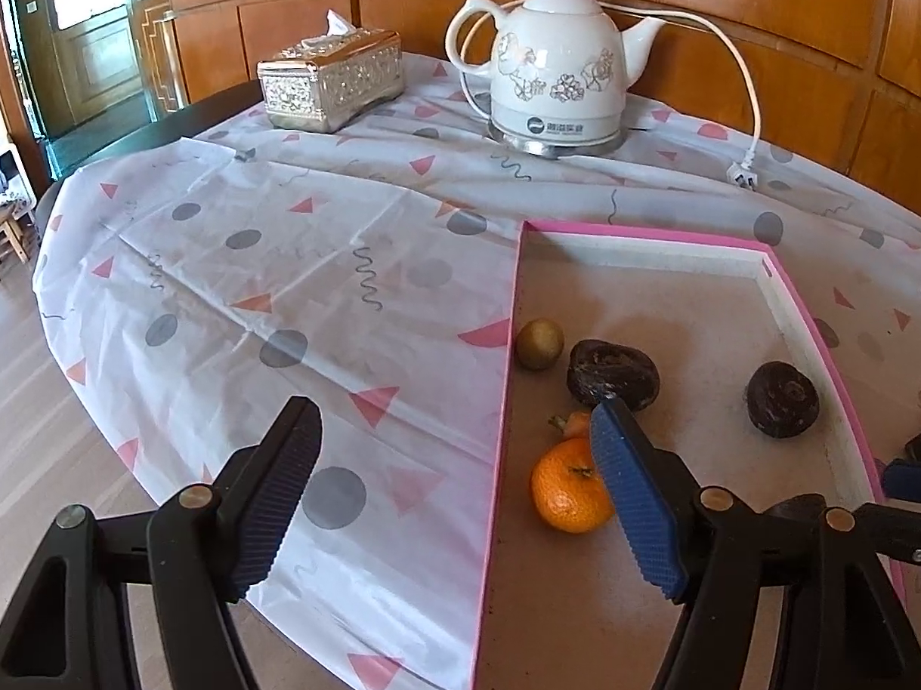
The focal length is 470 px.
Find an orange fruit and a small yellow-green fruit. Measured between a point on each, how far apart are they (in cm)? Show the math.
Orange fruit: pixel (573, 500), depth ≈ 15.3 cm
Small yellow-green fruit: pixel (539, 340), depth ≈ 22.9 cm
Offset in the image plane ≈ 5.1 cm
Depth offset = 22.9 - 15.3 = 7.6 cm
Straight-line distance = √(offset in the image plane² + depth offset²) = √(5.1² + 7.6²) = 9.2 cm
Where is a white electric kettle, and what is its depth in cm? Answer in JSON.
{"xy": [560, 68], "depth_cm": 40.0}
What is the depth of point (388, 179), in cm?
42.2
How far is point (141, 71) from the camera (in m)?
1.991
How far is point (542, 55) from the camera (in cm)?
40.1
